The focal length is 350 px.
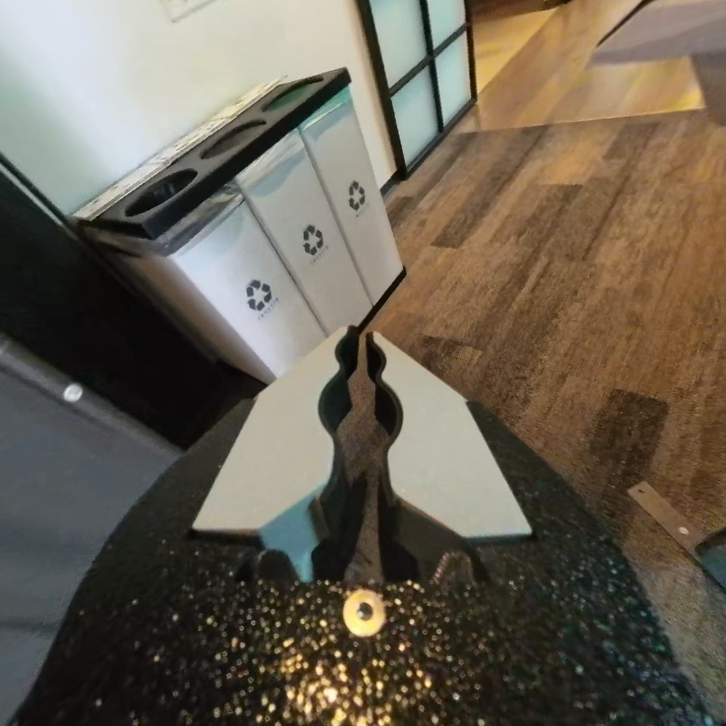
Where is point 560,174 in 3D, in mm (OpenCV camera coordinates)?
(944, -894, 1689)

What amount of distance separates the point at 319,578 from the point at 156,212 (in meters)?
0.915

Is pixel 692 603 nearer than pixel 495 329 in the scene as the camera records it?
Yes

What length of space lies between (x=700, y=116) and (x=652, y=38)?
7.337ft

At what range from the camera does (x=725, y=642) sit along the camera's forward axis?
639mm

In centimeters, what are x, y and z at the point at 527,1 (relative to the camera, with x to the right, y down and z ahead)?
(169.4, -371.1, 368.0)

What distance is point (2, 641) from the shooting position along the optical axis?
1.221ft

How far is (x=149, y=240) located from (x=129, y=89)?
65.5 cm

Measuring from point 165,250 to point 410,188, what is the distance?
1.673 m

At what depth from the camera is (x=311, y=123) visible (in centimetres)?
101.3

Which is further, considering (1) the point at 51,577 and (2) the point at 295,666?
(1) the point at 51,577

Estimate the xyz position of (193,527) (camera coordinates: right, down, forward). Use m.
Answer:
(-0.031, 0.030, 0.064)

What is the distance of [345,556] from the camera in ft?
3.070

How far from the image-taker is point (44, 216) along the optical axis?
89.3 centimetres

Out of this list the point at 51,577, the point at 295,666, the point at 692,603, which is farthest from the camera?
the point at 692,603

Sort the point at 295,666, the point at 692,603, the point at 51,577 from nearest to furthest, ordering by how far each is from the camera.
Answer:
the point at 295,666
the point at 51,577
the point at 692,603

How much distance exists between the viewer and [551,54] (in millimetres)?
2621

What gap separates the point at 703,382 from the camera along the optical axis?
0.921 metres

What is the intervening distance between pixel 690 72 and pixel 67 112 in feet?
9.198

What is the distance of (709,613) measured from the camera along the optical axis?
0.669 meters

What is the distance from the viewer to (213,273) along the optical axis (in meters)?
0.919

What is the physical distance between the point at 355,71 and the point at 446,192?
0.721 metres

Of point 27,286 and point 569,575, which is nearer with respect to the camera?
point 569,575
